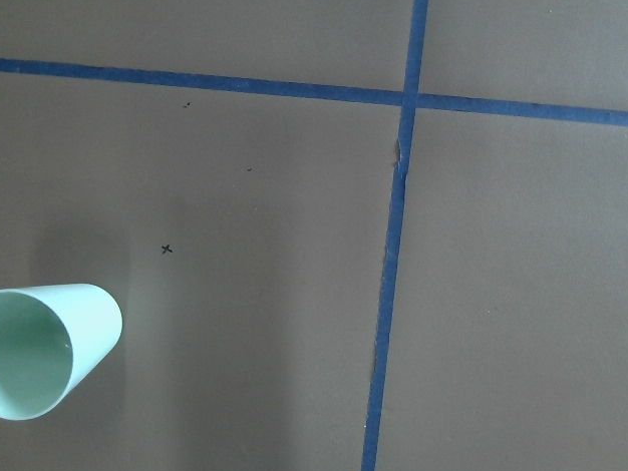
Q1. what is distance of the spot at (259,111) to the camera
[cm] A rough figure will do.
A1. 33

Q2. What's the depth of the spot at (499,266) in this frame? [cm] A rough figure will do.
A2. 34

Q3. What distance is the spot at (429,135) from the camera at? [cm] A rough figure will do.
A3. 33

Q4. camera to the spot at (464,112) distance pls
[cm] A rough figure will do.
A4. 33

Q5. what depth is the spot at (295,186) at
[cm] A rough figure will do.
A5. 34

